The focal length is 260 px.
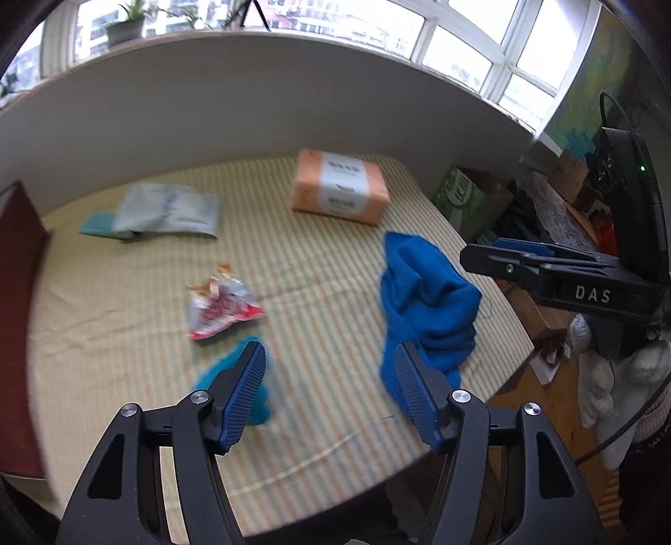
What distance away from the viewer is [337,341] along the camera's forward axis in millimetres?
208

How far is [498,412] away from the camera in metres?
0.065

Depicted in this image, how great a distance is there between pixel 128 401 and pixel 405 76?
0.514m

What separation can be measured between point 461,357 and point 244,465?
201 mm

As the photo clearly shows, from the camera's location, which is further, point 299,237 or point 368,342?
point 299,237

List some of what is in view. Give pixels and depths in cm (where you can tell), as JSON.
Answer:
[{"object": "orange tissue pack", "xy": [340, 189], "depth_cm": 26.3}, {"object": "striped table", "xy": [327, 419], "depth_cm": 16.9}, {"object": "crumpled red-and-white wrapper", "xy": [220, 310], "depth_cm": 18.7}, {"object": "grey pouch", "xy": [168, 212], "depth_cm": 22.0}, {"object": "small teal cloth", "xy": [261, 411], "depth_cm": 15.3}, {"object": "dark red book", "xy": [17, 315]}]

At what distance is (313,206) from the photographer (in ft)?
0.911

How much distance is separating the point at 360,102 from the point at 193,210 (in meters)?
0.278

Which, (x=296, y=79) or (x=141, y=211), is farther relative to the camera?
(x=296, y=79)

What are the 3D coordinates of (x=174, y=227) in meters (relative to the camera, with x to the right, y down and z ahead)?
(-0.156, -0.050, 0.222)

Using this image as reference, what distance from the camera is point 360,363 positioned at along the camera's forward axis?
0.661 ft

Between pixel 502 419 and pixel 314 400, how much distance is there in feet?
0.460

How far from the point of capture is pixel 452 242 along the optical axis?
324mm

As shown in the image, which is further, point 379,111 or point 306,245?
point 379,111

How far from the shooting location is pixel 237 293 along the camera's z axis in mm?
198

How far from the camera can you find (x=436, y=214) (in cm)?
35.6

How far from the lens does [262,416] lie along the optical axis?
15.4cm

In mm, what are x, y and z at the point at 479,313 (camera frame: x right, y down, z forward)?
(173, 41, 263)
